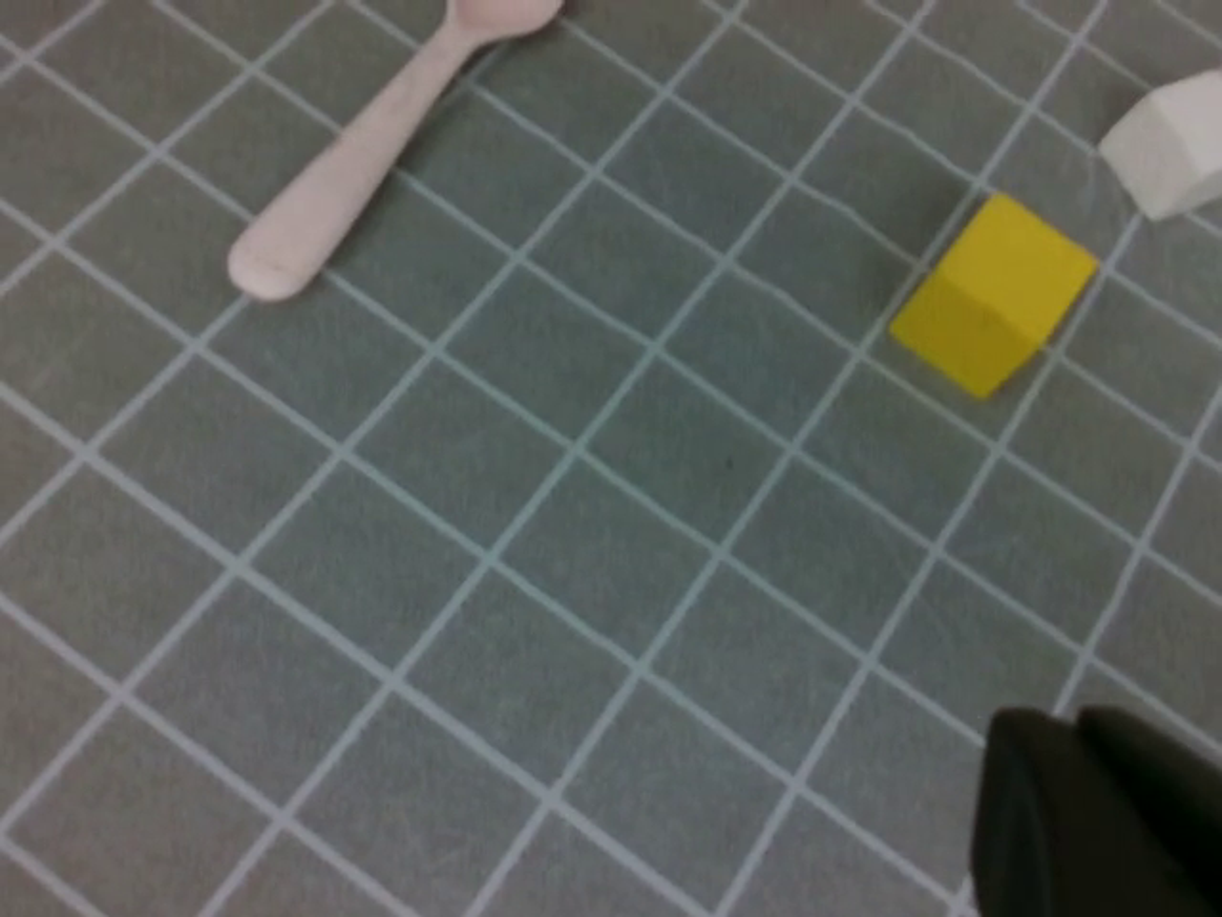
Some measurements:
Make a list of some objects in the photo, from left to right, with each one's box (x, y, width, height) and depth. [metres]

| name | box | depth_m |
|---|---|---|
| pink spoon | [227, 0, 336, 302] | 0.318 |
| yellow block | [890, 195, 208, 202] | 0.323 |
| white block | [1100, 71, 122, 149] | 0.372 |

